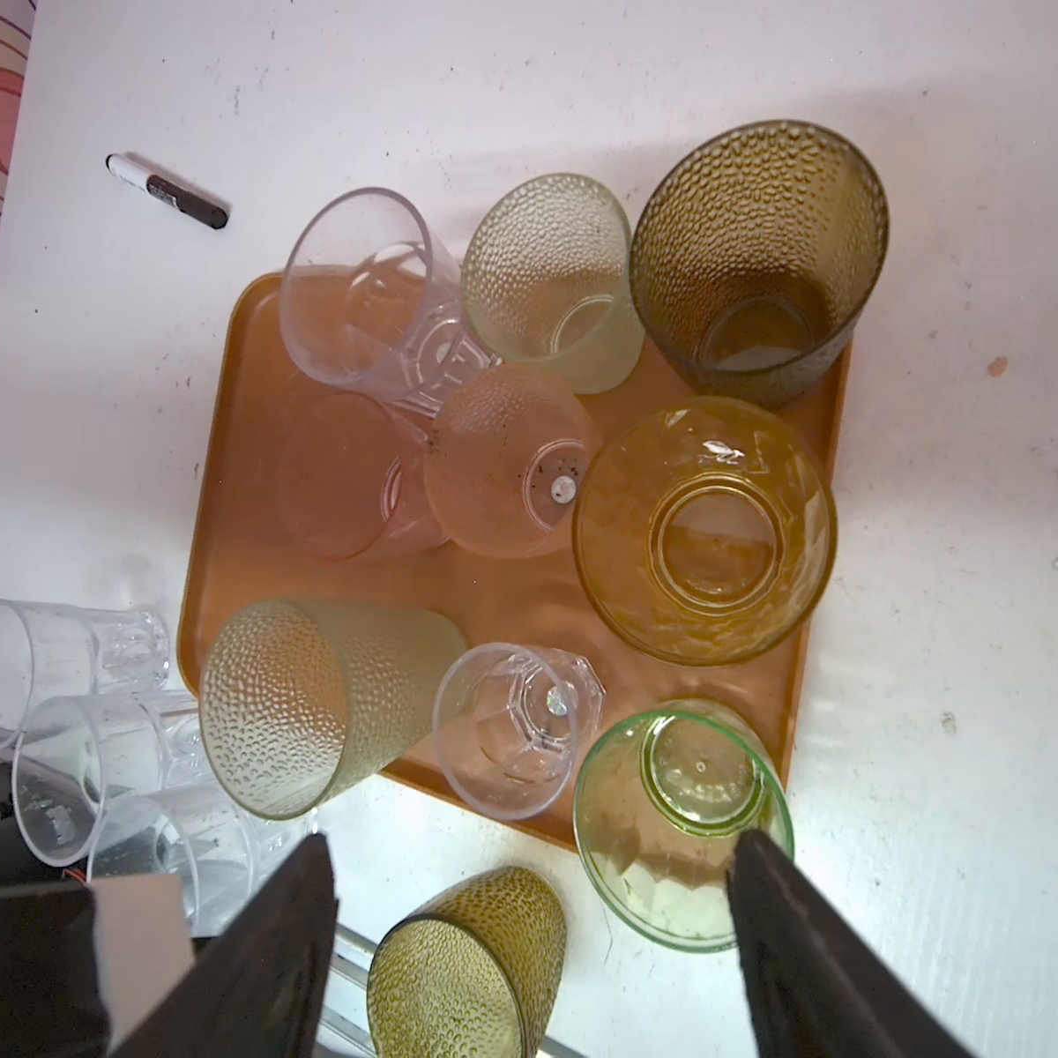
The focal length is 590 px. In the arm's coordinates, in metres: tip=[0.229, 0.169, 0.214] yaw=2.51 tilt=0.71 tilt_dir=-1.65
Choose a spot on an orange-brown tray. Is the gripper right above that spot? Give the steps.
Orange-brown tray: pixel (507, 600)
Spot straight below the gripper: (662, 725)
Gap right in the image ≈ -0.095 m
Gap up in the image ≈ 0.042 m
Image right, in the arm's axes = (cos(yaw), sin(yaw)) = (cos(2.51), sin(2.51)) = (-0.807, 0.590)
Image up, in the arm's axes = (-sin(yaw), cos(yaw)) = (-0.590, -0.807)
Move = gap right · image right + gap up · image up = -0.095 · (-0.807, 0.590) + 0.042 · (-0.590, -0.807) = (0.052, -0.090) m
Target = tip + move = (0.229, 0.169) + (0.052, -0.090) = (0.281, 0.079) m
Length of the move = √(0.052² + (-0.090)²) = 0.104 m
Lined up (within 0.02 m)? 0.104 ≥ 0.02, so no
